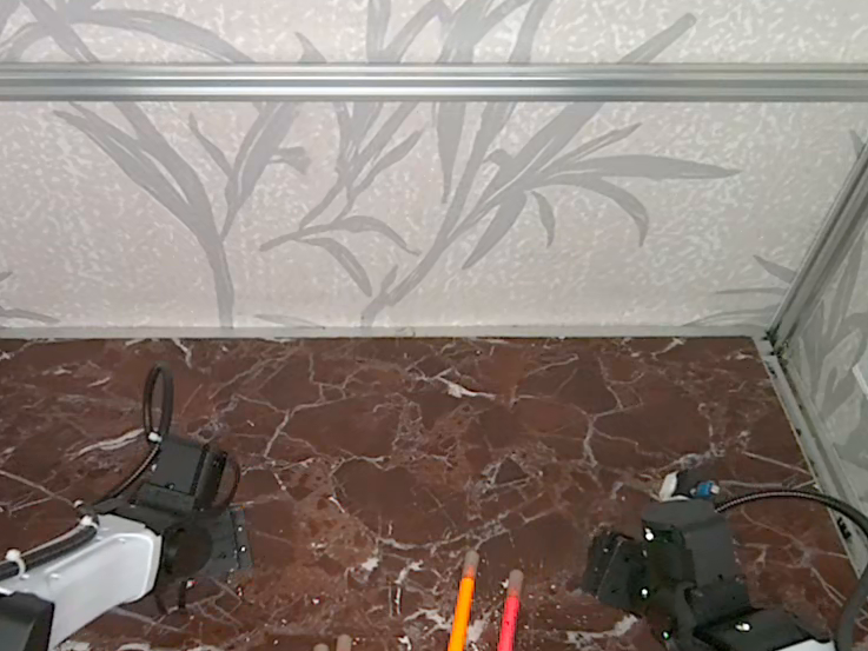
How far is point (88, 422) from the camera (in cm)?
114.4
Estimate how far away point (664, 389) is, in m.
1.184
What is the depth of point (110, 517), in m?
0.686
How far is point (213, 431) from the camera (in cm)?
113.2
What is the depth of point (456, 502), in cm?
106.4
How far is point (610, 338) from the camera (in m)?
1.245
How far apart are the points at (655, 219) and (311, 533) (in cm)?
61.2
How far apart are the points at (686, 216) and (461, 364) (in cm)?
35.1
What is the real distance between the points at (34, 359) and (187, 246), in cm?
27.4
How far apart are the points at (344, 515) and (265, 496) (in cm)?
10.1
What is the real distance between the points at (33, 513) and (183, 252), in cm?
39.6
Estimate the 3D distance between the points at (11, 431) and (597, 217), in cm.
82.0
